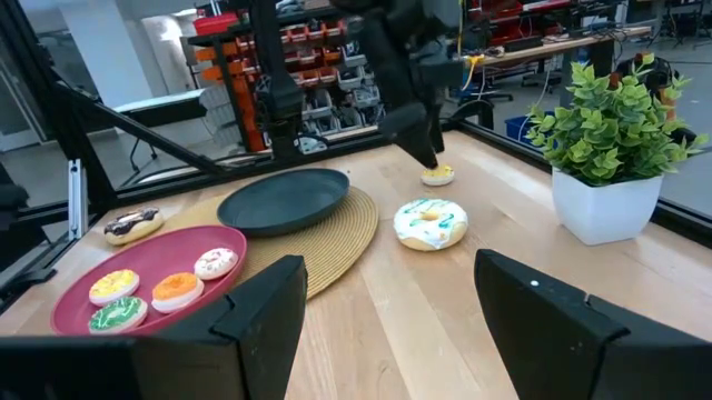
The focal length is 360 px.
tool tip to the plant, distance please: around 29.3 centimeters
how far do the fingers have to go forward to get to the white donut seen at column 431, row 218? around 26.9 centimeters
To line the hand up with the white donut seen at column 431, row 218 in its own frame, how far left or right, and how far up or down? right: 6.9 centimeters and down: 10.1 centimeters
